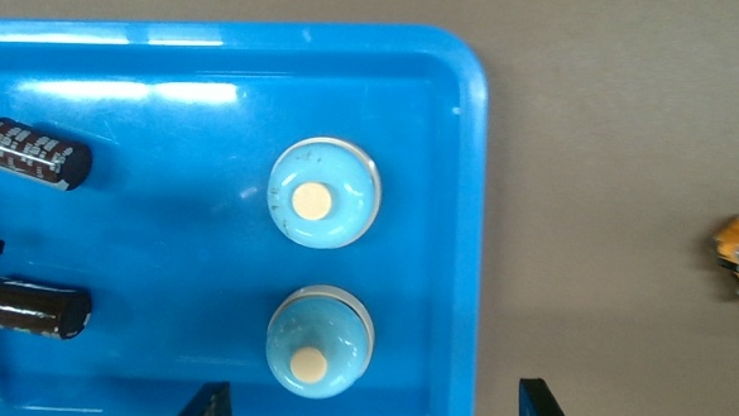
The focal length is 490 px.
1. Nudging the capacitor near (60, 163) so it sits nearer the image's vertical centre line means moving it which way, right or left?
right
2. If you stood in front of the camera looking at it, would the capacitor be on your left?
no
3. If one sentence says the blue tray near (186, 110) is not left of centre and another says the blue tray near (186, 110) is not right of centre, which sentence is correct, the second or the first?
the second
